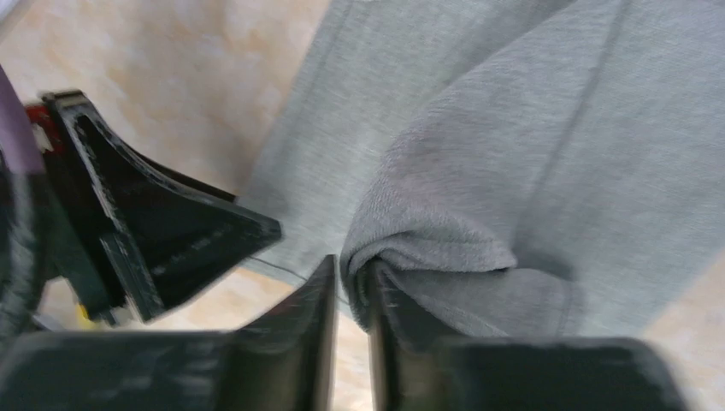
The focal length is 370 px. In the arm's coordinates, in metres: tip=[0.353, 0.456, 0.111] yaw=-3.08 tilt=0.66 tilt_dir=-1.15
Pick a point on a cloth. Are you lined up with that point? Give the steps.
Cloth: at (550, 175)
Spot straight below the gripper: (391, 207)
Offset right in the image ≈ 0.086 m
Offset up in the image ≈ 0.025 m
Image right, in the arm's axes = (cos(yaw), sin(yaw)) = (cos(-3.08), sin(-3.08)) = (-0.998, -0.062)
Image up, in the arm's axes = (-sin(yaw), cos(yaw)) = (0.062, -0.998)
Move = offset right · image right + offset up · image up = 0.086 · (-0.998, -0.062) + 0.025 · (0.062, -0.998) = (-0.084, -0.030) m
Target = tip + move = (0.353, 0.456) + (-0.084, -0.030) = (0.269, 0.426) m
Distance to move = √((-0.084)² + (-0.030)²) = 0.089 m
Lined up (within 0.02 m)? 0.089 ≥ 0.02, so no
